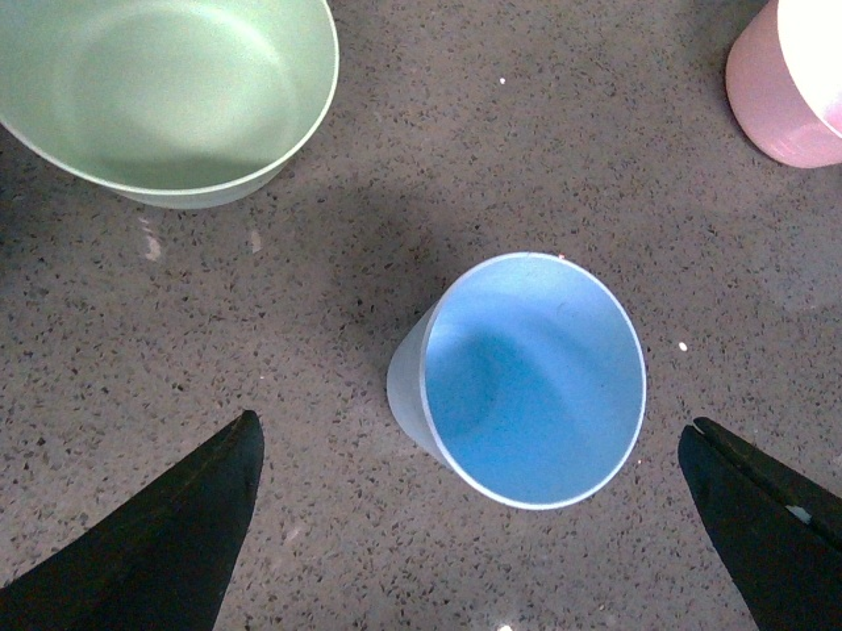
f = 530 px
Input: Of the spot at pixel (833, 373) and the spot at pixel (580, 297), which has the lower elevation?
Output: Of the spot at pixel (833, 373) and the spot at pixel (580, 297), the spot at pixel (833, 373) is lower.
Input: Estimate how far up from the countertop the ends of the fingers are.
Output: To bring its tips level with the countertop, the hand must descend 12.0 cm.
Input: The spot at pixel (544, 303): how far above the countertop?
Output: Measured up from the countertop, the spot at pixel (544, 303) is at 5.8 cm.
